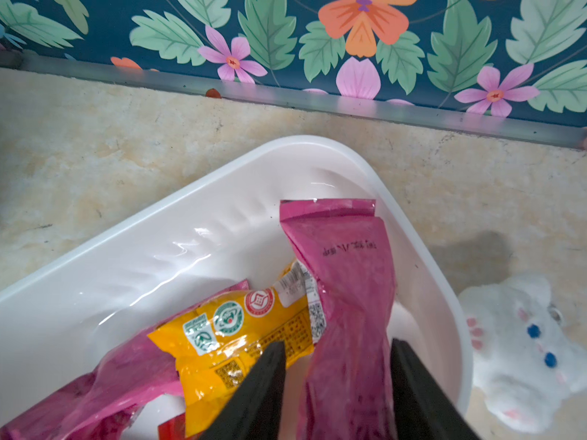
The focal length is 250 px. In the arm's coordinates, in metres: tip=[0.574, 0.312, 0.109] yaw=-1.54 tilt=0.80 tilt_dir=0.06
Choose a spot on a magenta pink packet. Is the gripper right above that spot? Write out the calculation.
Magenta pink packet: at (347, 290)
Spot straight below the gripper: (328, 356)
Gap right in the image: about 0.008 m
Gap up in the image: about 0.023 m
Image right, in the arm's axes = (cos(yaw), sin(yaw)) = (cos(-1.54), sin(-1.54)) = (0.031, -1.000)
Image up, in the arm's axes = (-sin(yaw), cos(yaw)) = (1.000, 0.031)
Move = gap right * image right + gap up * image up = 0.008 * (0.031, -1.000) + 0.023 * (1.000, 0.031) = (0.023, -0.007) m
Goal = tip + move = (0.574, 0.312) + (0.023, -0.007) = (0.597, 0.305) m
Distance to move = sqrt(0.023^2 + (-0.007)^2) = 0.024 m
Lined up (within 0.02 m)? 0.024 >= 0.02, so no
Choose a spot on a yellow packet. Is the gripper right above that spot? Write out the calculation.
Yellow packet: at (234, 343)
Spot straight below the gripper: (328, 356)
Gap right in the image: about -0.048 m
Gap up in the image: about 0.000 m
Image right, in the arm's axes = (cos(yaw), sin(yaw)) = (cos(-1.54), sin(-1.54)) = (0.031, -1.000)
Image up, in the arm's axes = (-sin(yaw), cos(yaw)) = (1.000, 0.031)
Move = gap right * image right + gap up * image up = -0.048 * (0.031, -1.000) + 0.000 * (1.000, 0.031) = (-0.001, 0.048) m
Goal = tip + move = (0.574, 0.312) + (-0.001, 0.048) = (0.573, 0.360) m
Distance to move = sqrt((-0.001)^2 + 0.048^2) = 0.048 m
Lined up (within 0.02 m)? 0.048 >= 0.02, so no
